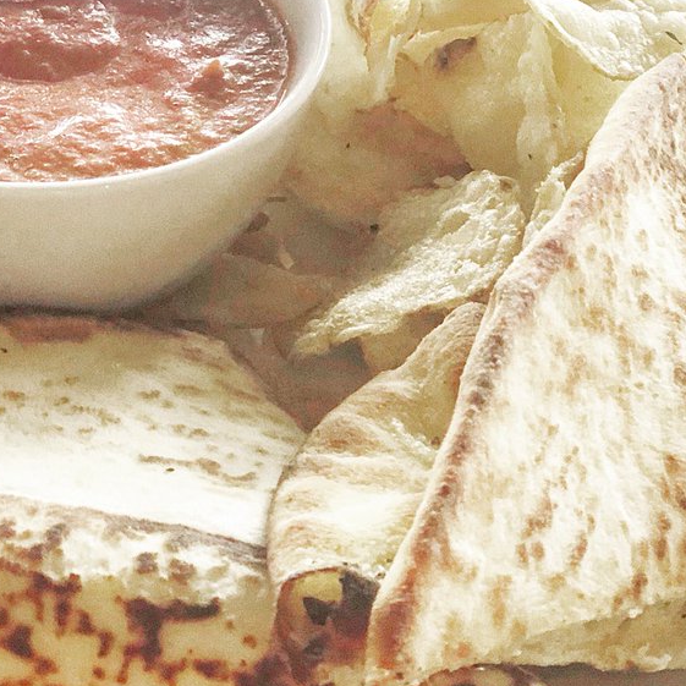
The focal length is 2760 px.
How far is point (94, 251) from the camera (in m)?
0.448
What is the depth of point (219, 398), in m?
0.433
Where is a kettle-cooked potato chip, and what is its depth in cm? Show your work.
Pixel: (426, 261)
Opposite edges: (296, 351), (514, 193)
Size in the image = sqrt((514 - 296)^2 + (351 - 193)^2) = 269 px
True size: about 4.4 cm
Depth = focal length * true size / size in the image = 2760 * 4.4 / 269 = 45.1 cm
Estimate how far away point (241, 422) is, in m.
0.428
